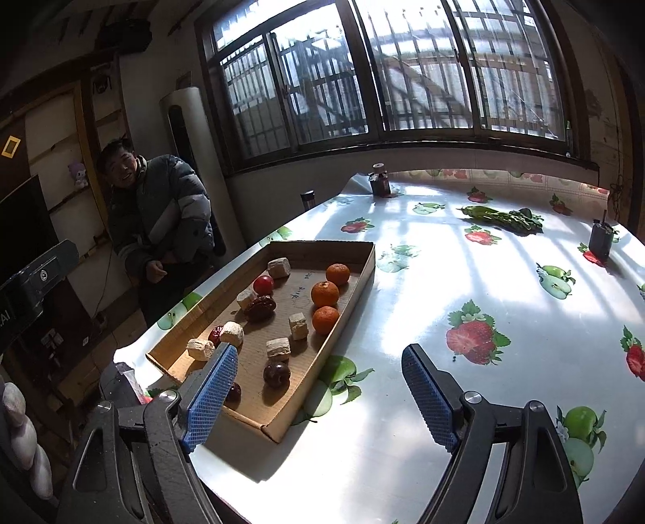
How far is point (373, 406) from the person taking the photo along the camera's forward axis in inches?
7.45

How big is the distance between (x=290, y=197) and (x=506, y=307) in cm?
170.7

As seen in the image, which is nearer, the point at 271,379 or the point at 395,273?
the point at 271,379

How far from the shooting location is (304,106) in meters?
1.436

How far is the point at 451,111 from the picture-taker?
100.9 centimetres

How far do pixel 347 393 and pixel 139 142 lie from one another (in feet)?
7.113

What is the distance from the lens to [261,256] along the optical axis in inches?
17.24

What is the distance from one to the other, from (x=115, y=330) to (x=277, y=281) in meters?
1.571

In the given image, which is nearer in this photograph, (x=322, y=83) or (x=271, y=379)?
(x=271, y=379)

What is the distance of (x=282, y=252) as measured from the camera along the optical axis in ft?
1.466

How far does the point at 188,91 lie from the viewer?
4.239ft

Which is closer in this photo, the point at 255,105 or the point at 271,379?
the point at 271,379

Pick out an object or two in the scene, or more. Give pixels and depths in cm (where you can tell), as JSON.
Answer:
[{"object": "small red fruit", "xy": [263, 285], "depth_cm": 35.5}, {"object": "dark holder", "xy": [600, 240]}, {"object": "dark jar", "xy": [379, 181], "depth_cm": 67.7}, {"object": "shallow cardboard tray", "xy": [354, 278]}, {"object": "glossy fruit-print cloth", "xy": [463, 282], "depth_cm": 29.4}]

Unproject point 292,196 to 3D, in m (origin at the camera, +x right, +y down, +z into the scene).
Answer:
(-0.196, -0.599, 1.745)

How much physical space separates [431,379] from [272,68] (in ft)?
6.558

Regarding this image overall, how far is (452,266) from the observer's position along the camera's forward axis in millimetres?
329

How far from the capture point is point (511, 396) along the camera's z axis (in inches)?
5.87

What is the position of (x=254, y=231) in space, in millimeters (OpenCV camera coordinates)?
(-581, -420, 2164)
